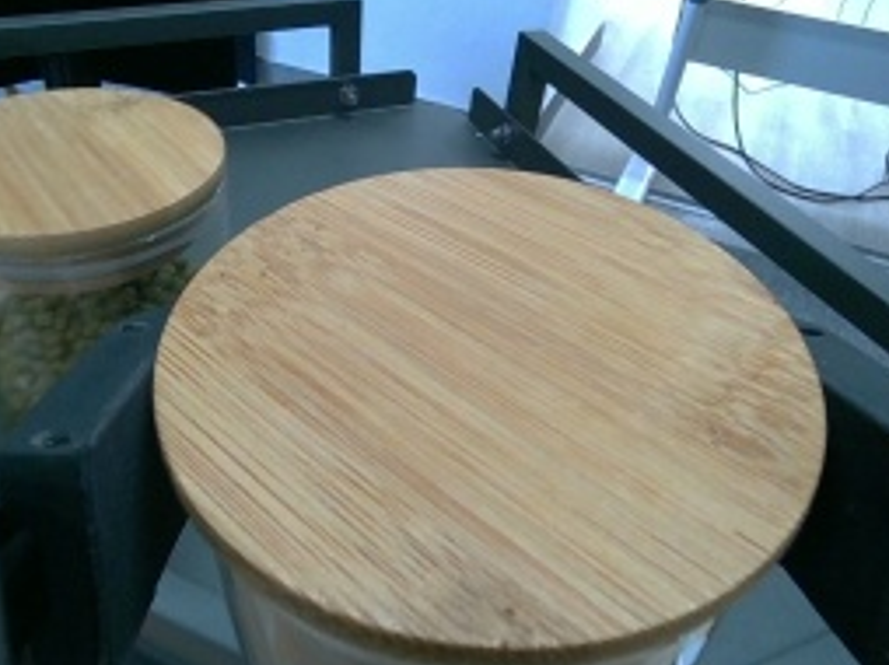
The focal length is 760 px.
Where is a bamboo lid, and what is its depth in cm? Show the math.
Location: (491, 407)
Edges: (157, 367), (818, 469)
Apparent size = √((818 − 157)² + (469 − 367)²) = 669 px
Actual size ≈ 5.3 cm
Depth = focal length × actual size / apparent size = 760 × 5.3 / 669 = 6.0 cm
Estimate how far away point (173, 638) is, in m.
0.157
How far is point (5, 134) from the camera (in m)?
0.164
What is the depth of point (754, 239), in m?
0.224
